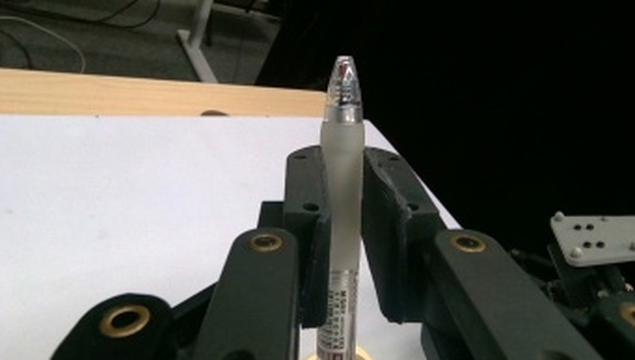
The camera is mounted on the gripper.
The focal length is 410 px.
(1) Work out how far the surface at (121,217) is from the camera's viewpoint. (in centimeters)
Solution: Around 32.8cm.
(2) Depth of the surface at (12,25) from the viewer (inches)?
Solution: Around 56.0in.
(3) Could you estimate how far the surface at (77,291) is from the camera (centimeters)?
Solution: Around 27.2cm.
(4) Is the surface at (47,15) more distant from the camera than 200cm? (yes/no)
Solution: No.
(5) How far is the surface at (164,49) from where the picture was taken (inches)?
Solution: Around 68.1in.
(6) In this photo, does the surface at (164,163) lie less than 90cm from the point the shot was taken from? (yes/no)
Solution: Yes.
